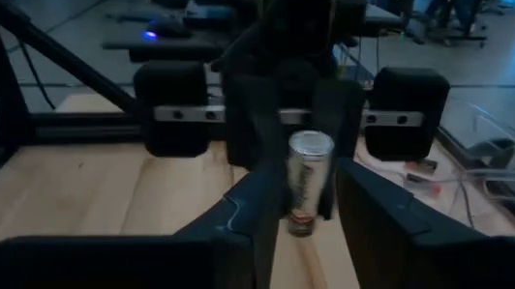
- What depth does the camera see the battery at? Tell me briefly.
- I'd say 111 mm.
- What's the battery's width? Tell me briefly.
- 13 mm wide.
